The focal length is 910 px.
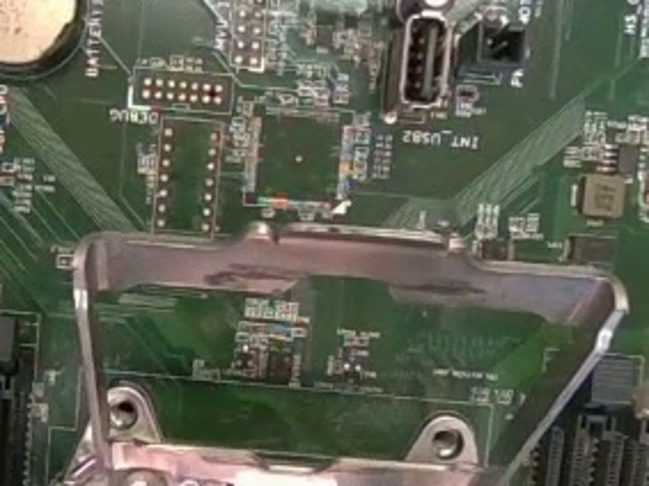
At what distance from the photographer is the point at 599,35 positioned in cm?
16.5

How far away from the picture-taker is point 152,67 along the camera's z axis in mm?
155

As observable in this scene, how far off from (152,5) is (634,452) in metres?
0.112

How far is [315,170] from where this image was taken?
6.25 inches

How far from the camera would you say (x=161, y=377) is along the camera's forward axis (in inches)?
6.09

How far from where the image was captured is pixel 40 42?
0.147m

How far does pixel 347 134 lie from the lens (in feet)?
0.523

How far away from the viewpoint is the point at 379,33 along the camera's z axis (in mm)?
160

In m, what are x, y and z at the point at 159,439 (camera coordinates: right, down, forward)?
(-0.028, 0.034, 0.153)

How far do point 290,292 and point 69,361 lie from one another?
0.131ft

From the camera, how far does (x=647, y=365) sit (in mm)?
166

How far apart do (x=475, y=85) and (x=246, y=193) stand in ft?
0.141

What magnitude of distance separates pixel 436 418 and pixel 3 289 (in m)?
0.078

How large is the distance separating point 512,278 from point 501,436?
2.8 cm

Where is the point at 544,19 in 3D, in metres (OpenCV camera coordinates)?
(0.036, -0.037, 0.164)

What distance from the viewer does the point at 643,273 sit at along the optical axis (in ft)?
0.546

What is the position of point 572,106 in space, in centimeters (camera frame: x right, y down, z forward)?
(4.1, -2.3, 16.5)

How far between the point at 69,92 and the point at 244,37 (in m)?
0.031
